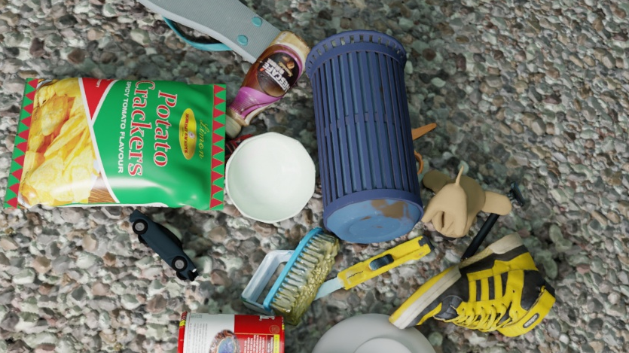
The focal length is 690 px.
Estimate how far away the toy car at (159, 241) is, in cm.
86.0
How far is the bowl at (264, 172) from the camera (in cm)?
90.3
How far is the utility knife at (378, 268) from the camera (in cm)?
92.6
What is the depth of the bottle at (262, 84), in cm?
94.9
